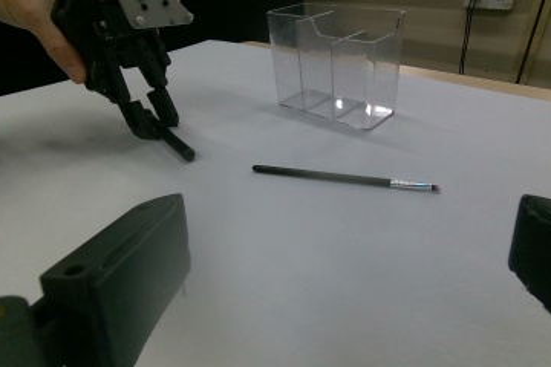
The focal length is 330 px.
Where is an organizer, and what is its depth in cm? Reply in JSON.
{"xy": [335, 42], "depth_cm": 29.7}
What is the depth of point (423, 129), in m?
0.326
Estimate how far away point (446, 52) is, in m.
1.405
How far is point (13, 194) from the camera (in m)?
0.271
